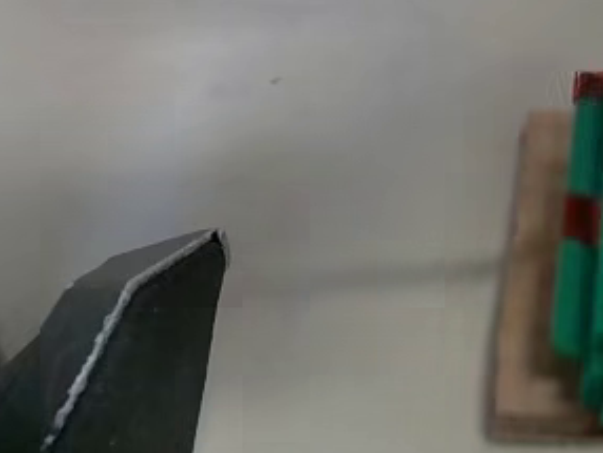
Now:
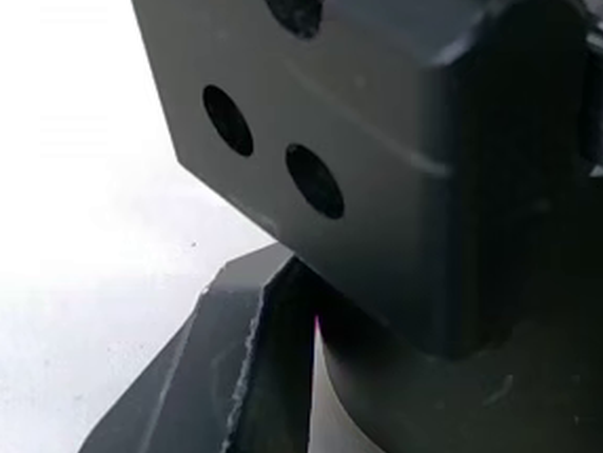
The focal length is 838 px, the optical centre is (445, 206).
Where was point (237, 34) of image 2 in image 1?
out of view
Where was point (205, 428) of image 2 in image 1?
on the gripper
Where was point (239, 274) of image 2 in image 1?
on the gripper
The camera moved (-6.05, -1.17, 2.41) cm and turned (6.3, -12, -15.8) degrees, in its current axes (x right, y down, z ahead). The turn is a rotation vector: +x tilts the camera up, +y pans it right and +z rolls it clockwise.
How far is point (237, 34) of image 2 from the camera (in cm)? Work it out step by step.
Same point in image 1: out of view, so can't triangulate
Depth ≈ 5.9 cm
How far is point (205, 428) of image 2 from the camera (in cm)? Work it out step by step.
Same point in image 1: it moves with the camera, so can't triangulate
Depth ≈ 6.2 cm
